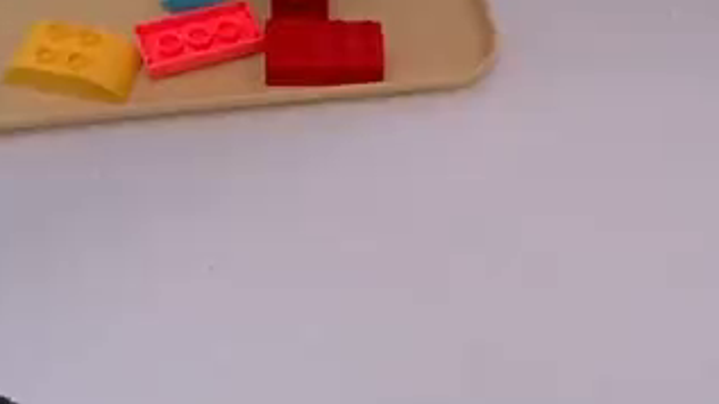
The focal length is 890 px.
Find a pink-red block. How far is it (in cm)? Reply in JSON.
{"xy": [209, 37], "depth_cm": 48.2}
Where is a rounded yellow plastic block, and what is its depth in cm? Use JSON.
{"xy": [64, 60], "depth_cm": 45.0}
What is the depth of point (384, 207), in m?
0.454
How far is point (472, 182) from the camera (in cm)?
47.1
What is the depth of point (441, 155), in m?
0.478
